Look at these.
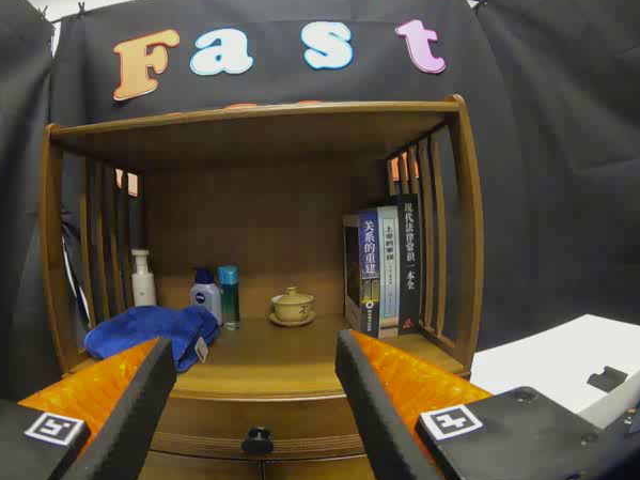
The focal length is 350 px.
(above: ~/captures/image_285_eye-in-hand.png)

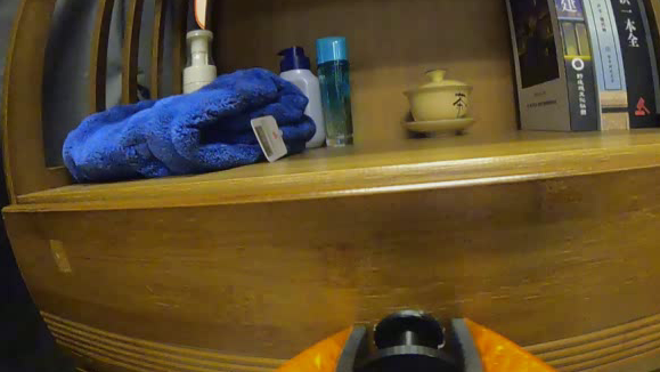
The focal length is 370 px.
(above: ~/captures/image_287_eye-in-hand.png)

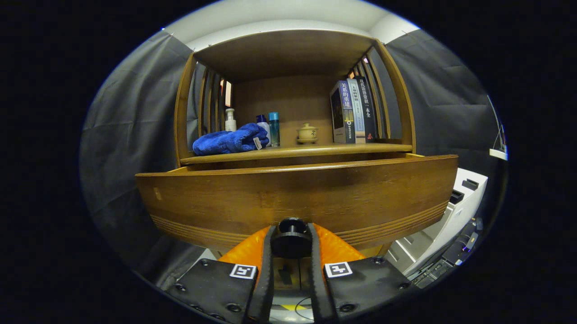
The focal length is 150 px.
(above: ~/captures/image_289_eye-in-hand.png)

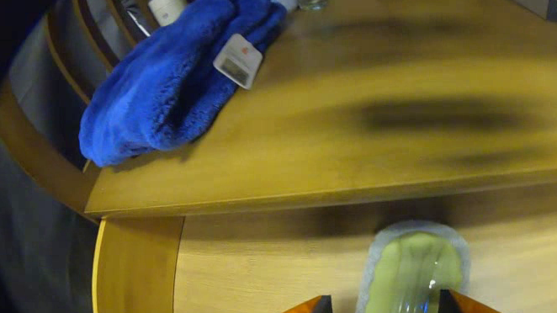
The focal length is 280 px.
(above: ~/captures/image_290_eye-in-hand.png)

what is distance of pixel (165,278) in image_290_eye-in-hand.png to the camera About 10 in
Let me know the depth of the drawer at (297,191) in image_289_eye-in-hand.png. About 6 in
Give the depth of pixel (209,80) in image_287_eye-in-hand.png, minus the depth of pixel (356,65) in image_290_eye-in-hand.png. 11 in
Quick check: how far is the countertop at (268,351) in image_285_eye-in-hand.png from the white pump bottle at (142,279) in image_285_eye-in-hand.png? About 12 in
